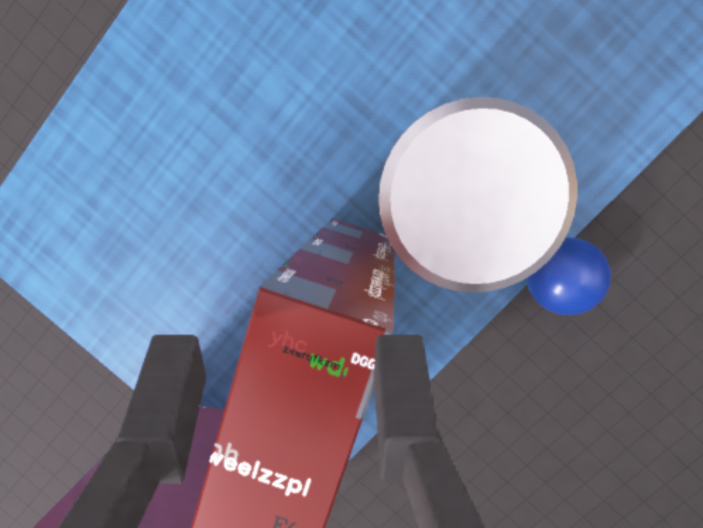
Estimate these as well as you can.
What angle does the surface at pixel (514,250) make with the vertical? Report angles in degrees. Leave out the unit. 90
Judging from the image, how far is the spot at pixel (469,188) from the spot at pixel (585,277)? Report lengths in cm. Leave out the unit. 12
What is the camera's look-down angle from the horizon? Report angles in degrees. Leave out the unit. 79
